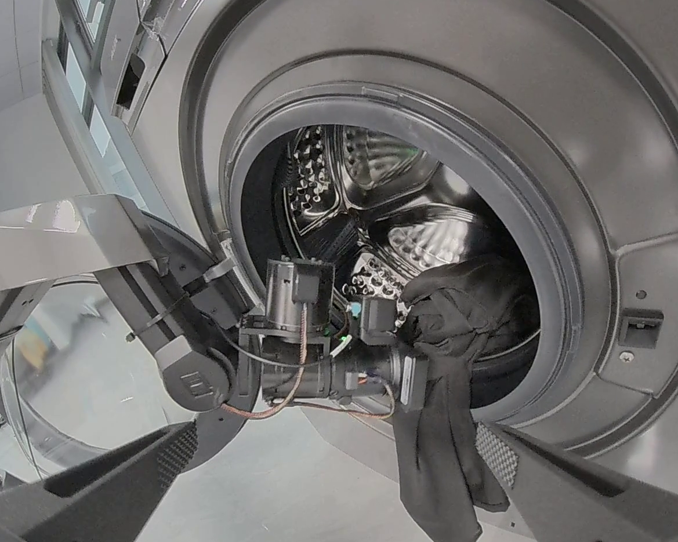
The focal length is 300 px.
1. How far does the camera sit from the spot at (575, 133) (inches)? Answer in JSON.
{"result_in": 3.8}
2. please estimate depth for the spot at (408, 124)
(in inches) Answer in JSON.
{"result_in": 5.3}
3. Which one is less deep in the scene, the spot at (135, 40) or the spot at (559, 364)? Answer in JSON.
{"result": "spot at (559, 364)"}
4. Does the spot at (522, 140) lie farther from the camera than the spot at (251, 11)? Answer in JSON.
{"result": false}
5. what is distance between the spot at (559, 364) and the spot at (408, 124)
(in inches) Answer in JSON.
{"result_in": 6.4}
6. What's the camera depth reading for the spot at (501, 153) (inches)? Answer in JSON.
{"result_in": 4.7}
